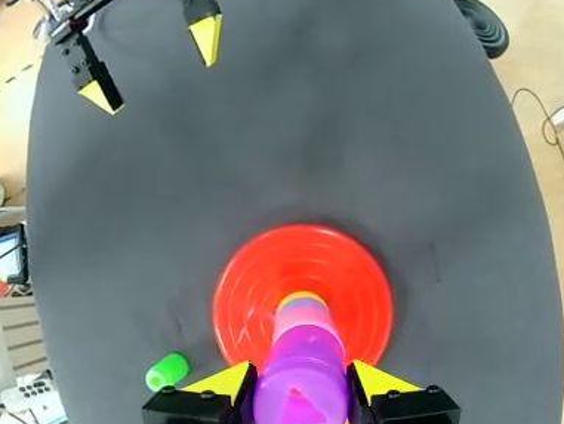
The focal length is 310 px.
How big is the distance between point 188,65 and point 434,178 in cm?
31.6

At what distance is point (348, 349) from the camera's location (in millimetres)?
256

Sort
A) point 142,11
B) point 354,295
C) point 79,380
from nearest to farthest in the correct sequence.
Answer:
point 354,295, point 79,380, point 142,11

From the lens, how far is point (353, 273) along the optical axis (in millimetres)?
271

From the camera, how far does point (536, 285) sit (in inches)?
10.58

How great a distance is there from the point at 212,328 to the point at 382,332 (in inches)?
6.49

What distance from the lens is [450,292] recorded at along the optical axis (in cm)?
27.9

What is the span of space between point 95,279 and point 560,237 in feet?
5.002

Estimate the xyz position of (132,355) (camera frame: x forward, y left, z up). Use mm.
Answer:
(292, 170, -150)

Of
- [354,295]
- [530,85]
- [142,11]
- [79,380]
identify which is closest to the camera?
[354,295]

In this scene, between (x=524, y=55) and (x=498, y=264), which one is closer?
(x=498, y=264)

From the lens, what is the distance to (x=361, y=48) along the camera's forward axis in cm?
33.7

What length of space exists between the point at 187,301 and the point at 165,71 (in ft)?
0.915

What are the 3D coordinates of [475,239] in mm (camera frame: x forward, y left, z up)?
(286, -205, -24)

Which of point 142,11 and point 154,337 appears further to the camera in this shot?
point 142,11

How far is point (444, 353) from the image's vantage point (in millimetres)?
267

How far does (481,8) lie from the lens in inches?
30.14

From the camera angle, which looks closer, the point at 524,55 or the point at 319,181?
the point at 319,181

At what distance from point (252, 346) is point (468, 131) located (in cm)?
32.8

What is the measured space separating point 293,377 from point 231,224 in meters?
0.237

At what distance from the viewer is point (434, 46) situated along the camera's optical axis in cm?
33.2

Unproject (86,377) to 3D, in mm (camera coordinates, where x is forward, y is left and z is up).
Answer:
(291, 248, -190)

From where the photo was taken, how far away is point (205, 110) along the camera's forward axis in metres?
0.335
